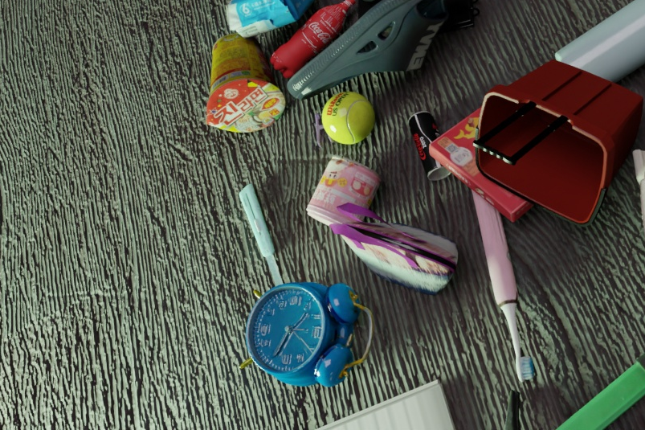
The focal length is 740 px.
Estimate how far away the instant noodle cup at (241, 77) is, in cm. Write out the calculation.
Endpoints: (235, 33), (235, 132)
Physical size: about 13.5 cm
Size in the image = 132 - 33 = 99 px
Distance from the camera = focal length * physical size / size in the image = 740 * 13.5 / 99 = 100.9 cm
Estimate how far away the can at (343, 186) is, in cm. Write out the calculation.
Endpoints: (357, 162), (326, 225)
Physical size: about 8.3 cm
Size in the image = sqrt((357 - 326)^2 + (225 - 162)^2) = 70 px
Distance from the camera = focal length * physical size / size in the image = 740 * 8.3 / 70 = 87.7 cm
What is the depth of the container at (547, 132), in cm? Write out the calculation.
Endpoints: (482, 101), (621, 165)
Physical size: about 15.1 cm
Size in the image = sqrt((621 - 482)^2 + (165 - 101)^2) = 153 px
Distance from the camera = focal length * physical size / size in the image = 740 * 15.1 / 153 = 73.0 cm
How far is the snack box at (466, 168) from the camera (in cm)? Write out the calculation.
Endpoints: (452, 126), (518, 219)
Physical size: about 12.7 cm
Size in the image = sqrt((518 - 452)^2 + (219 - 126)^2) = 114 px
Distance from the camera = focal length * physical size / size in the image = 740 * 12.7 / 114 = 82.4 cm
